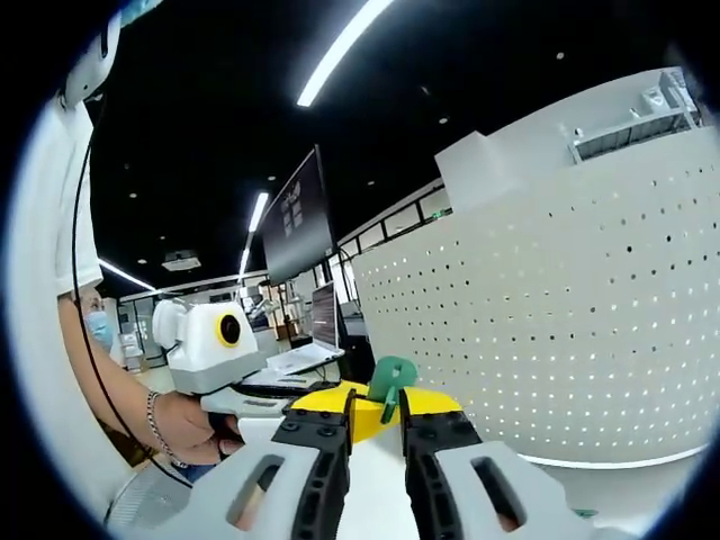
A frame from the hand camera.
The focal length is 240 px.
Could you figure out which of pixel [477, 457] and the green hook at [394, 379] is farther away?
the green hook at [394, 379]

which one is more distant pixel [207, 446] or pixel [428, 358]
pixel [428, 358]

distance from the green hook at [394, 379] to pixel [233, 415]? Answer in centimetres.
approximately 10.4 centimeters

